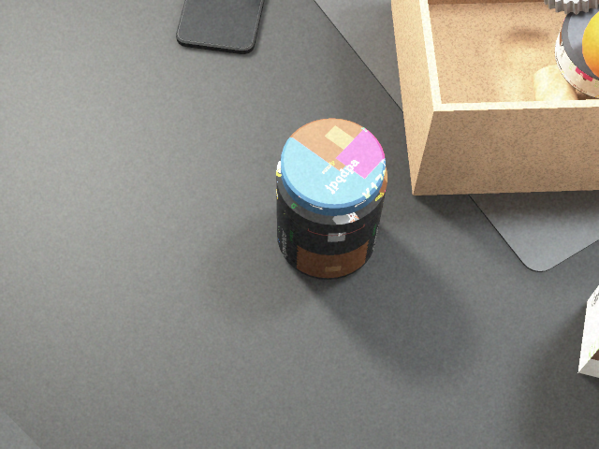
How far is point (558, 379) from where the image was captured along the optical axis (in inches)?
27.29

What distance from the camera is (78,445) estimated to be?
66.5 cm

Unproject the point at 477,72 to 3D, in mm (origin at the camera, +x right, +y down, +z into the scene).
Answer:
(154, -131, 814)

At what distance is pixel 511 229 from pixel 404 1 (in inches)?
8.07

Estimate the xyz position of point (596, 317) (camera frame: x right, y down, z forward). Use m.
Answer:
(0.214, 0.067, 0.678)

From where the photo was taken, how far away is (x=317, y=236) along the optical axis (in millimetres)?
658

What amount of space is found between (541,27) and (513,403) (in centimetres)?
34.7

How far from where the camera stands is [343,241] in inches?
26.20

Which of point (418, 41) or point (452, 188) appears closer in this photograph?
point (418, 41)

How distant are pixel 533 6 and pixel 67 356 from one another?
50.6cm

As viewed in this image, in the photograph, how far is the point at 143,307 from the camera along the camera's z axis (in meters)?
0.714

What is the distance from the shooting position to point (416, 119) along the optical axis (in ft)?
2.401

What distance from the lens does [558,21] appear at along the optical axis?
0.841m

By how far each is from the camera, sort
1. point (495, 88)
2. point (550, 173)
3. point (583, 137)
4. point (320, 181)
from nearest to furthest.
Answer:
1. point (320, 181)
2. point (583, 137)
3. point (550, 173)
4. point (495, 88)

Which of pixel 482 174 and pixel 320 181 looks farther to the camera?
pixel 482 174

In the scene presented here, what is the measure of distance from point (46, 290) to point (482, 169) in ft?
1.139

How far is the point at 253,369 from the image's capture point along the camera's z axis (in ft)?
2.274

